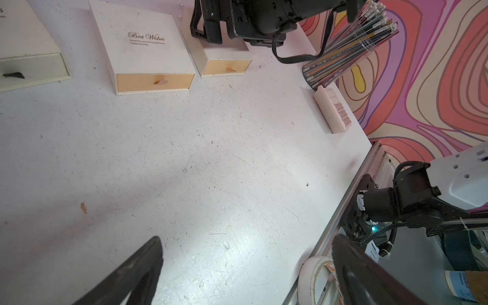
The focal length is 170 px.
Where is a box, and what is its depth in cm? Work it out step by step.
Location: (150, 65)
Edges: (104, 54), (179, 33)
Span in pixels = sqrt((179 - 104)**2 + (54 - 33)**2) = 78 px
Actual span ~ 9.7 cm
Distance from the camera = focal length * actual span / span in pixels = 170 * 9.7 / 78 = 21.1 cm
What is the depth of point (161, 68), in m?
0.204
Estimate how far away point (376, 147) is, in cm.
56.4
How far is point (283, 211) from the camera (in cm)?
27.1
